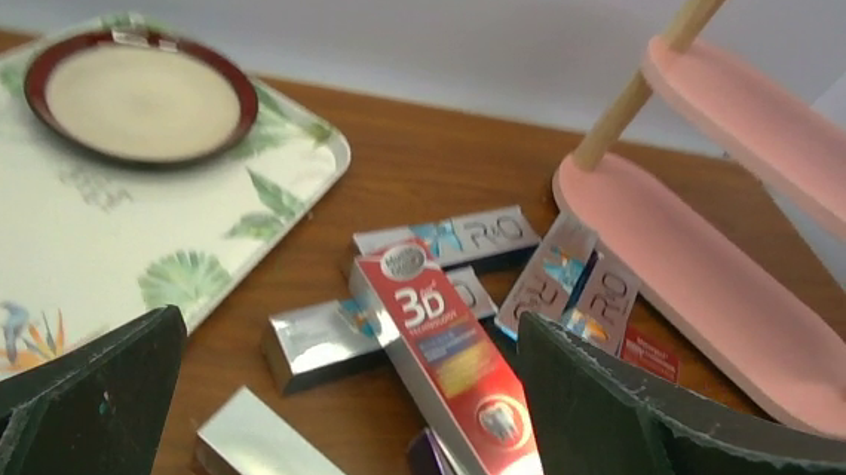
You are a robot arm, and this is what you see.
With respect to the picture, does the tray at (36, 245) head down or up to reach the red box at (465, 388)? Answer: Down
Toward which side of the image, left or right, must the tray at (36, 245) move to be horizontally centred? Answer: Right
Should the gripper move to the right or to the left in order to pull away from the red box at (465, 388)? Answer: Left
